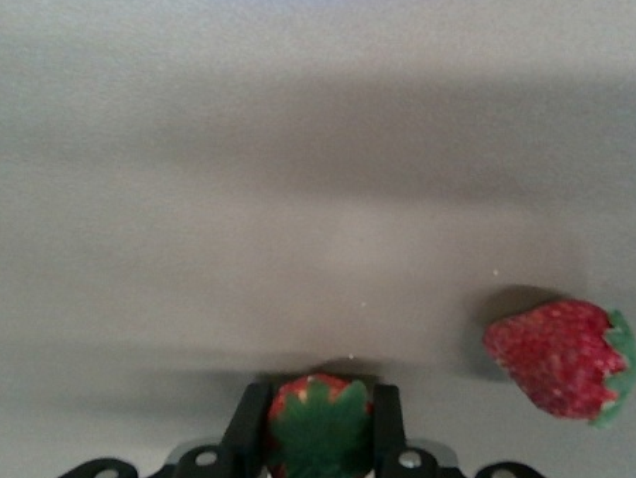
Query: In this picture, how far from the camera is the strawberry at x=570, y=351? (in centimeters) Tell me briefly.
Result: Somewhere near 12.8 cm.
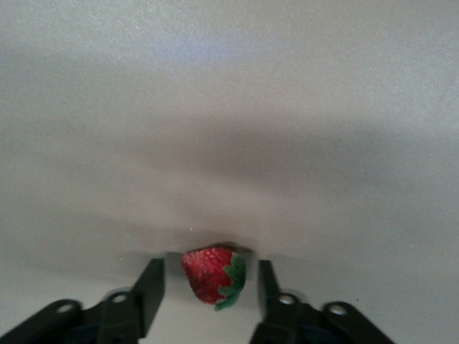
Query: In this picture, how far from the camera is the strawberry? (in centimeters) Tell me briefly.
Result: Somewhere near 13.8 cm.
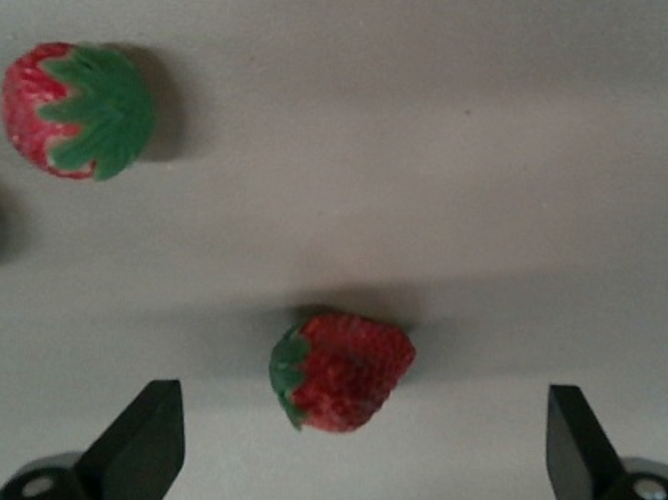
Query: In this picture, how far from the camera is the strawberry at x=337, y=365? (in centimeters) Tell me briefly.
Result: Somewhere near 16.3 cm.
